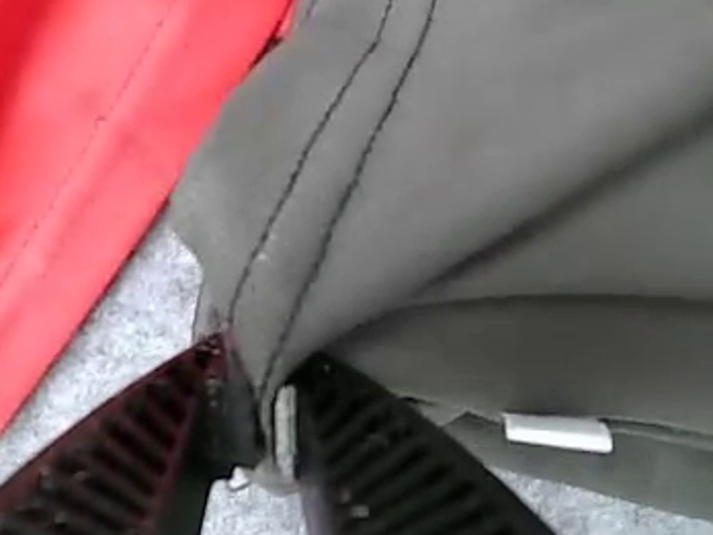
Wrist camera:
I wonder if the spot at (134, 52) is further away from the camera than the spot at (169, 267). Return a boolean.

False

Relative to the camera, is the spot at (255, 300) farther off than the spot at (689, 488)? Return a boolean.

False

Distance from the spot at (689, 488) to the spot at (396, 214), in millimetres? No need to be exact.

92

From the camera's viewpoint, is the spot at (199, 454) closer in than the spot at (314, 142)? Return a boolean.

True

Has the spot at (396, 214) got more than 200 mm of space between it and the camera? Return a boolean.

False

